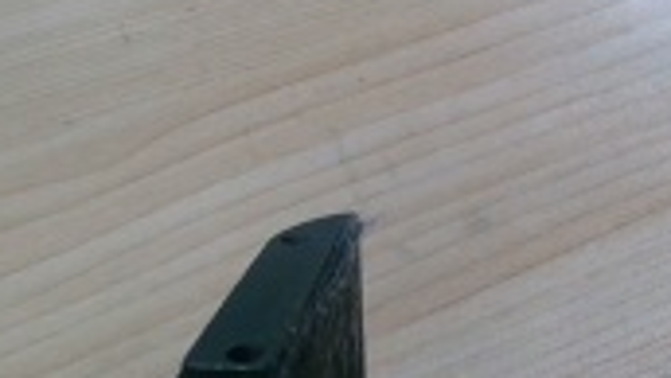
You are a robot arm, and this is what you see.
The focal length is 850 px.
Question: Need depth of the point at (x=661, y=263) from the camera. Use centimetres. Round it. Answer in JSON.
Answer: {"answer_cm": 16}

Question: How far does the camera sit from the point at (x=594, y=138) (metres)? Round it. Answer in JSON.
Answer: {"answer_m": 0.19}

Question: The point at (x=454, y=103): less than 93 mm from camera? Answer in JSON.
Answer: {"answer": false}

